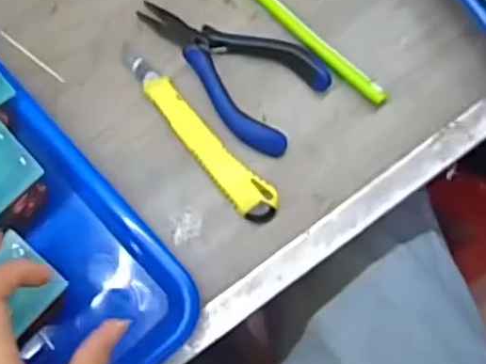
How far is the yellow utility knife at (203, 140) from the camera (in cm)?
39.1
